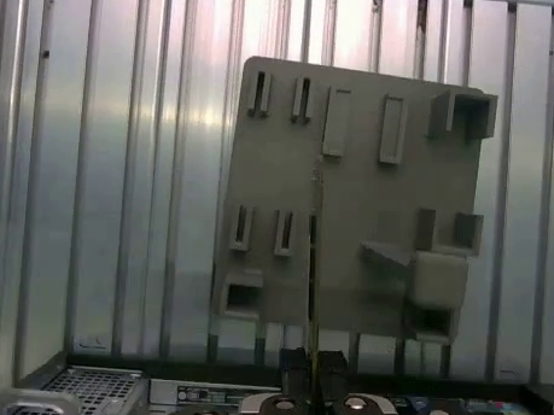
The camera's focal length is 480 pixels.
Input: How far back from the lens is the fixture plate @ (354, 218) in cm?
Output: 39.8
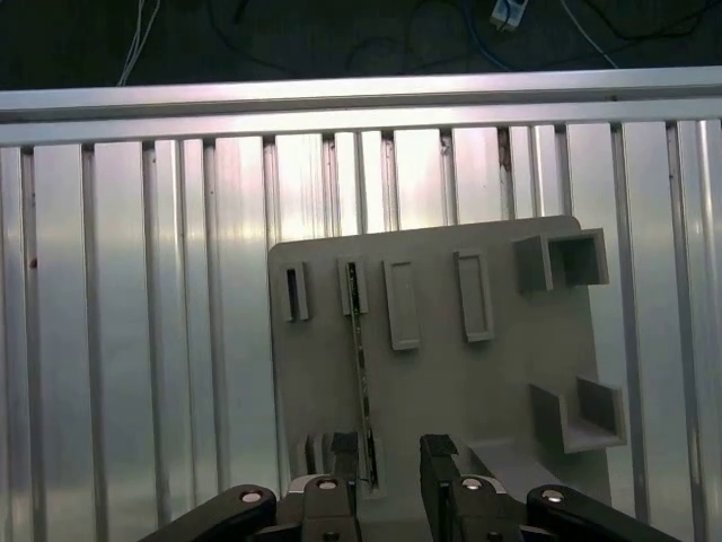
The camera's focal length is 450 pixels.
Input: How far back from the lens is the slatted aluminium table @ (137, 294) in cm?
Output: 29.2
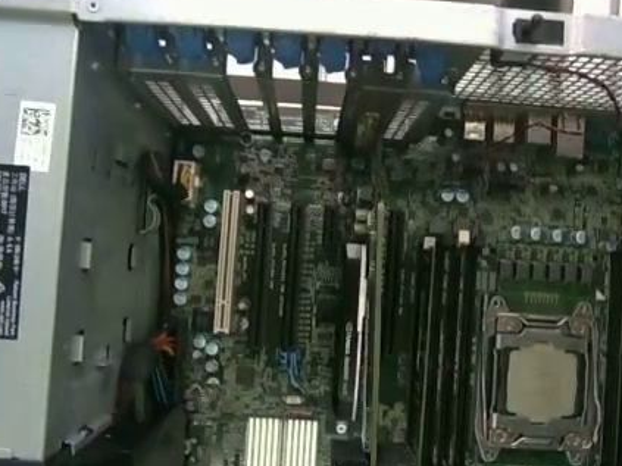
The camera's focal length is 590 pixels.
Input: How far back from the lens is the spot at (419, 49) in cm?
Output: 24.1
